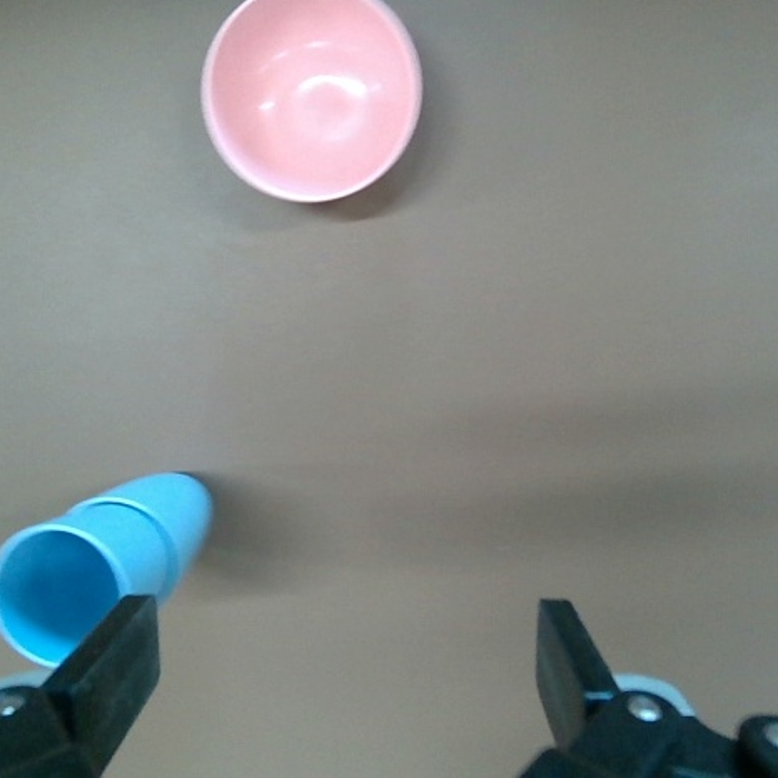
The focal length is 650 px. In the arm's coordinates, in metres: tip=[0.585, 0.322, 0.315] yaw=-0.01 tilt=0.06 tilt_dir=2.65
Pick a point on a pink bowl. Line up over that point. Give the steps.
Pink bowl: at (313, 75)
Going straight down, the gripper lands at: (401, 422)
Offset right in the image ≈ -0.057 m
Offset up in the image ≈ 0.243 m
Image right, in the arm's axes = (cos(yaw), sin(yaw)) = (cos(-0.01), sin(-0.01)) = (1.000, -0.010)
Image up, in the arm's axes = (-sin(yaw), cos(yaw)) = (0.010, 1.000)
Move = offset right × image right + offset up × image up = -0.057 × (1.000, -0.010) + 0.243 × (0.010, 1.000) = (-0.055, 0.244) m
New position = tip + move = (0.585, 0.322) + (-0.055, 0.244) = (0.530, 0.566) m
Distance to move = √((-0.055)² + 0.244²) = 0.250 m
Lined up to begin with (within 0.02 m)? 0.250 ≥ 0.02, so no
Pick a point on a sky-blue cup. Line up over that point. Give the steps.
Sky-blue cup: at (131, 540)
Going straight down, the gripper lands at: (401, 422)
Offset right in the image ≈ -0.148 m
Offset up in the image ≈ -0.044 m
Image right, in the arm's axes = (cos(yaw), sin(yaw)) = (cos(-0.01), sin(-0.01)) = (1.000, -0.010)
Image up, in the arm's axes = (-sin(yaw), cos(yaw)) = (0.010, 1.000)
Move = offset right × image right + offset up × image up = -0.148 × (1.000, -0.010) + (-0.044) × (0.010, 1.000) = (-0.148, -0.043) m
New position = tip + move = (0.585, 0.322) + (-0.148, -0.043) = (0.437, 0.279) m
Distance to move = √((-0.148)² + (-0.043)²) = 0.154 m
Lined up to begin with (within 0.02 m)? 0.154 ≥ 0.02, so no
